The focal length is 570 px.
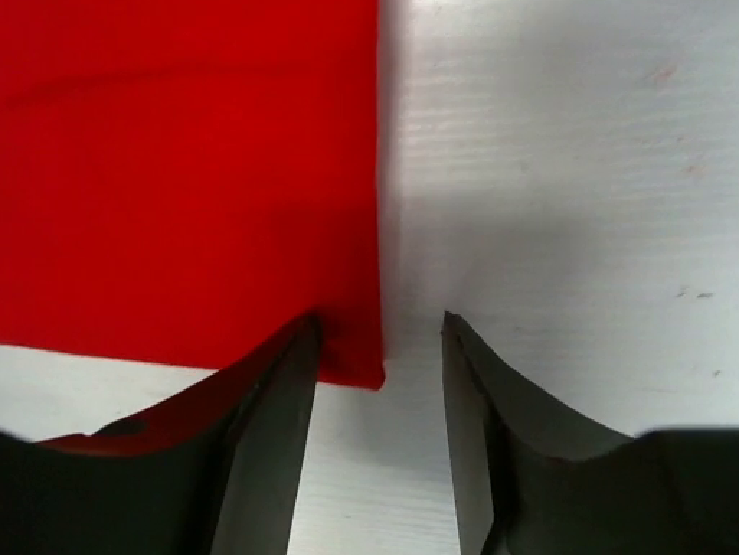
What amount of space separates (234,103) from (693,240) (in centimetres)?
11.0

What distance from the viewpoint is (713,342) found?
5.18 inches

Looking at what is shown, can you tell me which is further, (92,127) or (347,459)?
(347,459)

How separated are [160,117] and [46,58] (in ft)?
0.099

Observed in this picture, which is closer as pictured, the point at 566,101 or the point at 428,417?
the point at 566,101

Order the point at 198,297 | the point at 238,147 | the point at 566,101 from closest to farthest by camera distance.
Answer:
the point at 566,101
the point at 238,147
the point at 198,297

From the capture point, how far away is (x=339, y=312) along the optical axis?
0.152 meters

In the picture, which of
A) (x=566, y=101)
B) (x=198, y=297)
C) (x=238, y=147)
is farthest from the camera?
(x=198, y=297)

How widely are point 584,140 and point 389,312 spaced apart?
0.065 metres

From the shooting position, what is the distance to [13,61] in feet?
0.462

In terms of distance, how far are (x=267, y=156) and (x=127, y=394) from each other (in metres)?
0.104

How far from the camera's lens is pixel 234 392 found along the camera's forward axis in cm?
9.3

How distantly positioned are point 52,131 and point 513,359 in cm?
13.4

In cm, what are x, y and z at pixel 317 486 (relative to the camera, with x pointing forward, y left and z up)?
(19.0, 1.7, -6.9)

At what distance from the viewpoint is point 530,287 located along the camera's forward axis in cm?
13.7

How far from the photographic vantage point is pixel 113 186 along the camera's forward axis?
0.500 feet

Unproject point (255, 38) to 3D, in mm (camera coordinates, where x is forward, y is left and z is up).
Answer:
(123, 25, 52)

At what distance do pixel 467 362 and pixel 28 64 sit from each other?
127mm

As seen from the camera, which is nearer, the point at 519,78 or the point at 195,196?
the point at 519,78

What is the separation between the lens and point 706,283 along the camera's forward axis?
0.126 meters

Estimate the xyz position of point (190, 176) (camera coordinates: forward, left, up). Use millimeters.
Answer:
(145, 45, 26)

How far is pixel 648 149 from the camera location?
116 mm

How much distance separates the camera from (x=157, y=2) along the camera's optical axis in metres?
0.125
